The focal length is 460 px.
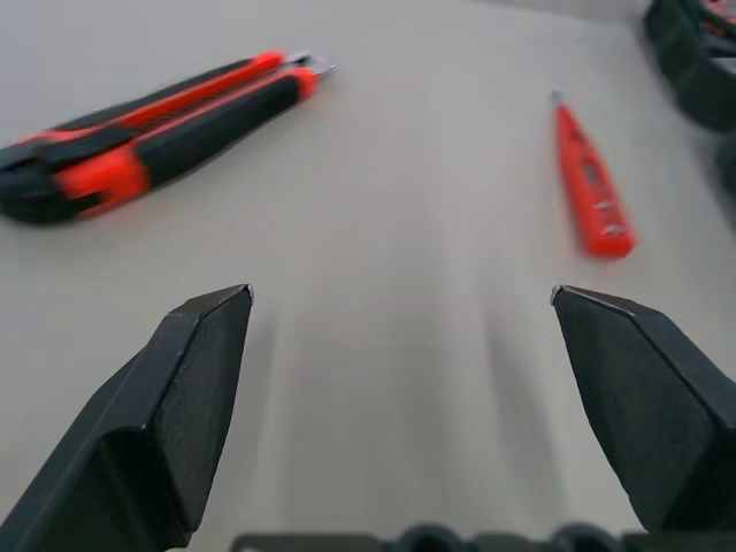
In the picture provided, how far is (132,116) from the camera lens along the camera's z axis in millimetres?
164

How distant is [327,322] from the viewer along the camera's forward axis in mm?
136

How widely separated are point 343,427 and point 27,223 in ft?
0.40

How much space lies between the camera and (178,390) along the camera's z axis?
0.210ft

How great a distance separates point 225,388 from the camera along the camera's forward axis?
86mm

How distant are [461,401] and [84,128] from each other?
0.511 ft

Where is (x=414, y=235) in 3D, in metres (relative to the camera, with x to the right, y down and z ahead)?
(0.017, -0.015, 0.162)

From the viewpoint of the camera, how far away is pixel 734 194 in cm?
19.4

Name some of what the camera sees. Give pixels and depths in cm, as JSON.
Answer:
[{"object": "slim orange tester screwdriver", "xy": [589, 190], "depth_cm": 17.7}, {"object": "orange-and-black utility knife", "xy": [151, 138], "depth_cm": 15.8}]

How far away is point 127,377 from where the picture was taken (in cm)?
6.3

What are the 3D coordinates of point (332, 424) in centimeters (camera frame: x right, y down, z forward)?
(-0.9, 3.8, 11.9)

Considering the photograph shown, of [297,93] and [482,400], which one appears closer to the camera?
[482,400]

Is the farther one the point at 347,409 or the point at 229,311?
the point at 347,409

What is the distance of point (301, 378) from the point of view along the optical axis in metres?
0.12

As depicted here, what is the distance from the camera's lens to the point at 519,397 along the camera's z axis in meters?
0.13

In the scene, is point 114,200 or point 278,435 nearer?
point 278,435

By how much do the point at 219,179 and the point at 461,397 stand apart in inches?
4.46

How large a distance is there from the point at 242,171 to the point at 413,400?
0.10 metres
